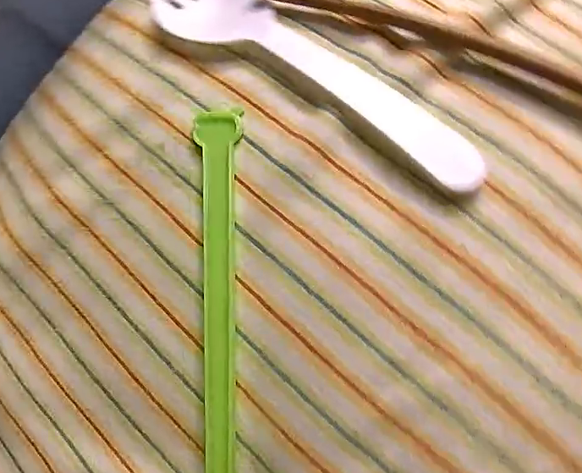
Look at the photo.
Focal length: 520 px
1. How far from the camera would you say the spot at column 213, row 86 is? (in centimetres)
Estimated at 15.2 centimetres.
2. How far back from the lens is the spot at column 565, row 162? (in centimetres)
Around 11.9 centimetres.
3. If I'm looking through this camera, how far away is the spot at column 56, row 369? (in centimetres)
I'd estimate 13.8 centimetres.
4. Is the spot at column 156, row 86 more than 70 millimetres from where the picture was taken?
Yes.
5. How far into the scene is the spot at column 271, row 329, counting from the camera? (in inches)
Roughly 5.0 inches from the viewpoint.
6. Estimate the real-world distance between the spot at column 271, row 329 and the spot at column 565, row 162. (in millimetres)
The distance is about 87 millimetres.
